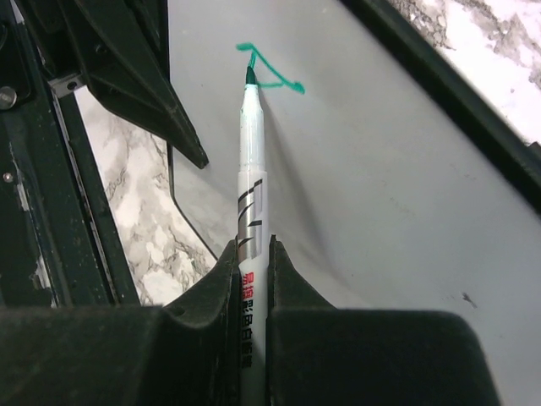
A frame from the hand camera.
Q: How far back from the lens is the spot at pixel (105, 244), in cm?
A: 38.6
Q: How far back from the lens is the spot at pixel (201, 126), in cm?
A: 17.6
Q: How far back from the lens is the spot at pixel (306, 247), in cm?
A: 16.3
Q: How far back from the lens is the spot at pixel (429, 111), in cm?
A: 7.2
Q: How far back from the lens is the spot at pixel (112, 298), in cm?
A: 37.7
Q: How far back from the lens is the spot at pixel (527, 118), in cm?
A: 33.3
